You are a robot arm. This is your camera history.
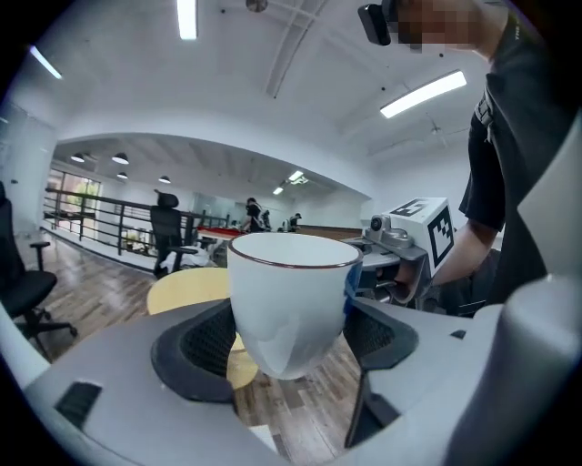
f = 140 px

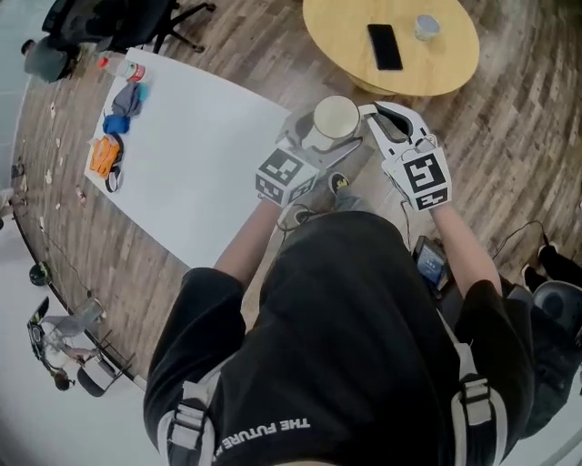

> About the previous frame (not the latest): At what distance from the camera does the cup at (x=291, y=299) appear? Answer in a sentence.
The distance from the camera to the cup at (x=291, y=299) is 0.05 m.
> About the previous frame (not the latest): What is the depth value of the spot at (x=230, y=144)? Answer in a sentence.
The image puts the spot at (x=230, y=144) at a depth of 1.89 m.
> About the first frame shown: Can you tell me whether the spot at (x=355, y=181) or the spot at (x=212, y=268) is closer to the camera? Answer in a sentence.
Between the spot at (x=355, y=181) and the spot at (x=212, y=268), the one more in the foreground is the spot at (x=212, y=268).
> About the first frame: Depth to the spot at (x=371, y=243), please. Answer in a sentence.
Measured from the camera, the spot at (x=371, y=243) is 0.16 m away.
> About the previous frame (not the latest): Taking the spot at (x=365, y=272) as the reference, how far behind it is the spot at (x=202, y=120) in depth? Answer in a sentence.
Compared with the spot at (x=365, y=272), the spot at (x=202, y=120) is farther from the lens by 1.54 m.
